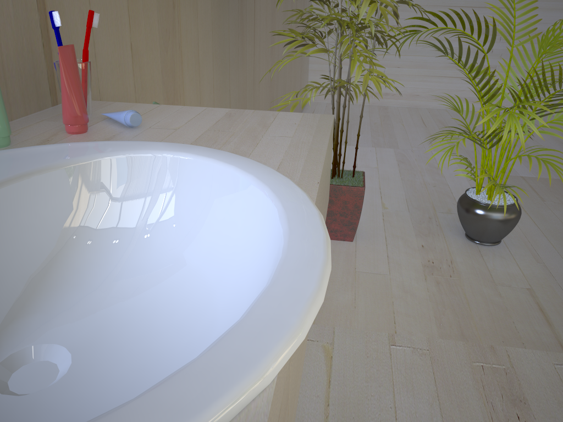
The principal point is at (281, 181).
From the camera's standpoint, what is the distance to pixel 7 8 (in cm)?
79

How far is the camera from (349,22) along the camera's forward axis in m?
1.76

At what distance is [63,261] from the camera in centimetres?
59

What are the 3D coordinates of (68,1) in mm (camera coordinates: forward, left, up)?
(951, 417, 353)

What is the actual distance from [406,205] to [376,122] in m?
2.92

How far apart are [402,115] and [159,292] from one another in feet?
17.6

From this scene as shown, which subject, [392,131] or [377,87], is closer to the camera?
[377,87]

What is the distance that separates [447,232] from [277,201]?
189 cm

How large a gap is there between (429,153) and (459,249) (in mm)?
1407

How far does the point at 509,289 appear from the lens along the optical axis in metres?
1.78

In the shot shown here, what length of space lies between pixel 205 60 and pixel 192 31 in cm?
18

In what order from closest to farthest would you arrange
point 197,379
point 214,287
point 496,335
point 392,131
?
point 197,379, point 214,287, point 496,335, point 392,131

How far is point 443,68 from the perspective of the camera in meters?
5.85

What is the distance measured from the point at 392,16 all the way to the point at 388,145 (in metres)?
2.93

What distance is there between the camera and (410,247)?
207 cm

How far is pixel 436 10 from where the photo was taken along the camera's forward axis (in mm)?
5640

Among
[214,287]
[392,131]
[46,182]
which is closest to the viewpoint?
[214,287]

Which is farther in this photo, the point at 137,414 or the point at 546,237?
the point at 546,237

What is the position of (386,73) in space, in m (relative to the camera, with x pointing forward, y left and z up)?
(5.97, -1.29, 1.32)

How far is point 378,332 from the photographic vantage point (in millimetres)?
1535

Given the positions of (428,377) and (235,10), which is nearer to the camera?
(428,377)

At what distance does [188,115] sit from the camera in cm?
89

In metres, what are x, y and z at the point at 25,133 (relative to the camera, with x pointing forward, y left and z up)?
(0.75, 0.40, 0.08)
